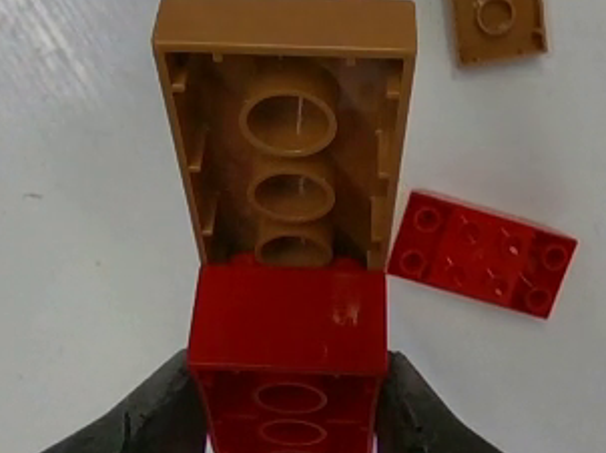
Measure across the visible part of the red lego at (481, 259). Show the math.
True size ≈ 3.2 cm
Opposite edges: (470, 297), (495, 213)
Apparent size = √((495 − 470)² + (297 − 213)²) = 88 px
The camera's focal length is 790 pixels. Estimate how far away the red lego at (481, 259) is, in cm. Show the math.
Depth = focal length × true size / apparent size = 790 × 3.2 / 88 = 28.7 cm
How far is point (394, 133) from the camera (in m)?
0.11
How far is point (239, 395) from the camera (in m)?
0.13
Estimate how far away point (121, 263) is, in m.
0.30
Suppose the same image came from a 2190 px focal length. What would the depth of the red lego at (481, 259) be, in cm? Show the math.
Depth = focal length × true size / apparent size = 2190 × 3.2 / 88 = 79.6 cm
